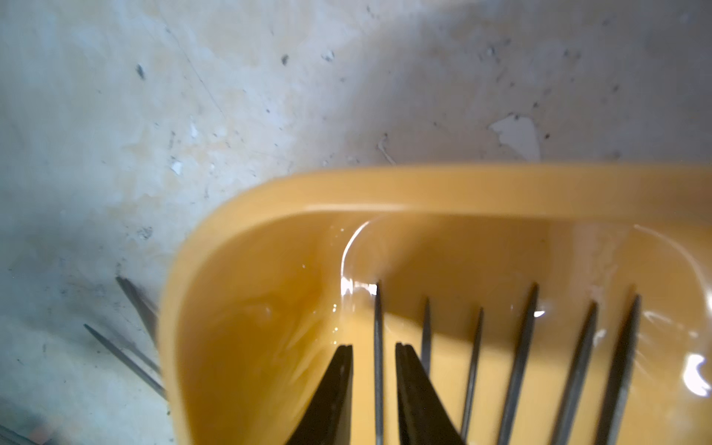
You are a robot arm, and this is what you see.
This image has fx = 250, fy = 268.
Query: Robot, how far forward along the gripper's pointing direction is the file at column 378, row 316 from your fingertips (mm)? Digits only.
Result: 19
